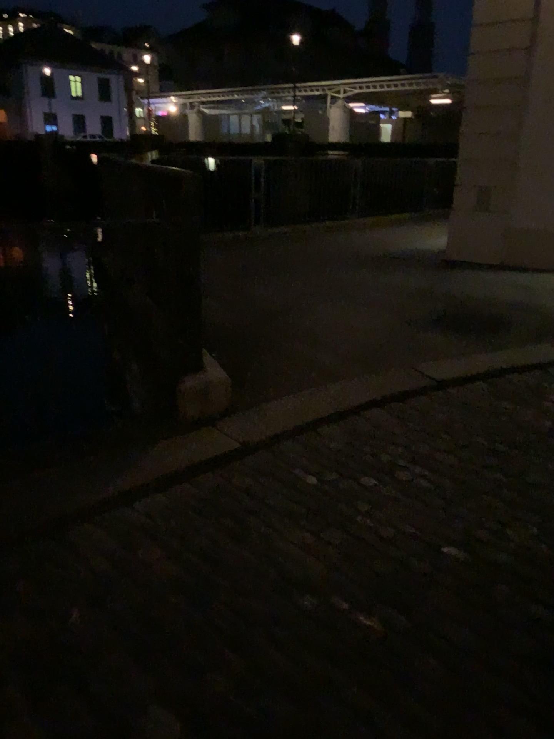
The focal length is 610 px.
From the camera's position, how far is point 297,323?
471 cm

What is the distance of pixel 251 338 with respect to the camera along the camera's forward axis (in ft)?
14.3

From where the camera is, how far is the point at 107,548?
2.19 meters

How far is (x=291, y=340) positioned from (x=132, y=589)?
2575 mm

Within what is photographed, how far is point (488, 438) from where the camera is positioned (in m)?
2.99

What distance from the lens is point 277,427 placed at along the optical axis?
313 cm

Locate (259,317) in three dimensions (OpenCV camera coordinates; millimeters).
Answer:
(-128, -348, 4844)

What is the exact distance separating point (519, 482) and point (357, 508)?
28.4 inches

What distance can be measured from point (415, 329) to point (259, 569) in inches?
116

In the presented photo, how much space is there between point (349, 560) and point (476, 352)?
2468 mm

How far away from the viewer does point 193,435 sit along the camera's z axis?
2.99 m

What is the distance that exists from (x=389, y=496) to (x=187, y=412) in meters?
1.16

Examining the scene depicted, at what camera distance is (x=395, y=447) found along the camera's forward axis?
115 inches

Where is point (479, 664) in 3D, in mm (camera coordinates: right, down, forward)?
(548, 816, 1646)

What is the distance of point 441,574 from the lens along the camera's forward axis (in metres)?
2.02

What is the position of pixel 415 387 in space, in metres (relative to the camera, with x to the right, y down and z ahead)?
(0.83, 0.15, 3.61)

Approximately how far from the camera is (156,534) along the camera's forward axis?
228cm
